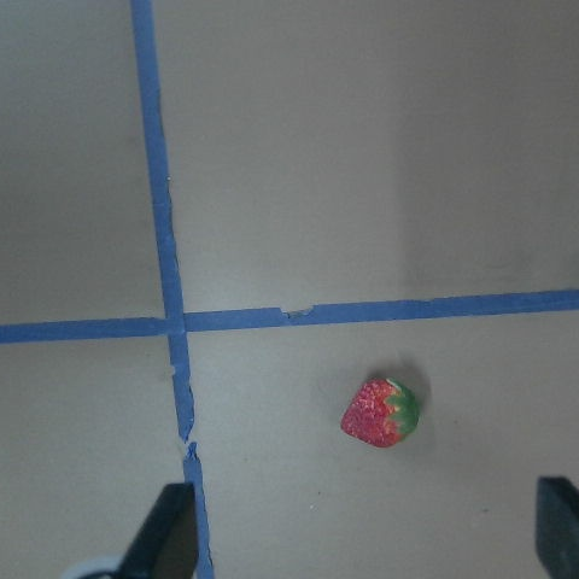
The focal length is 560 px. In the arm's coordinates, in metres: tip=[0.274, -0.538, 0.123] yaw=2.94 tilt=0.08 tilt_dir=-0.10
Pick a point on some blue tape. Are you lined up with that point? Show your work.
Blue tape: pixel (566, 300)
Going straight down, the gripper lands at: (365, 390)
Gap right in the picture ≈ 0.095 m
Gap up in the picture ≈ 0.039 m
Picture right, in the arm's axes = (cos(yaw), sin(yaw)) = (cos(2.94), sin(2.94)) = (-0.980, 0.200)
Picture up, in the arm's axes = (-sin(yaw), cos(yaw)) = (-0.200, -0.980)
Move = gap right * picture right + gap up * picture up = 0.095 * (-0.980, 0.200) + 0.039 * (-0.200, -0.980) = (-0.101, -0.019) m
Goal = tip + move = (0.274, -0.538) + (-0.101, -0.019) = (0.173, -0.557) m
Length of the move = sqrt((-0.101)^2 + (-0.019)^2) = 0.103 m
Lined up (within 0.02 m)? 0.103 >= 0.02, so no
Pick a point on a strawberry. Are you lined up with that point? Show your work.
Strawberry: pixel (381, 415)
Going straight down, the gripper lands at: (365, 390)
Gap right in the picture ≈ 0.007 m
Gap up in the picture ≈ -0.010 m
Picture right, in the arm's axes = (cos(yaw), sin(yaw)) = (cos(2.94), sin(2.94)) = (-0.980, 0.200)
Picture up, in the arm's axes = (-sin(yaw), cos(yaw)) = (-0.200, -0.980)
Move = gap right * picture right + gap up * picture up = 0.007 * (-0.980, 0.200) + (-0.010) * (-0.200, -0.980) = (-0.005, 0.011) m
Goal = tip + move = (0.274, -0.538) + (-0.005, 0.011) = (0.269, -0.527) m
Length of the move = sqrt((-0.005)^2 + 0.011^2) = 0.012 m
Lined up (within 0.02 m)? 0.012 < 0.02, so yes
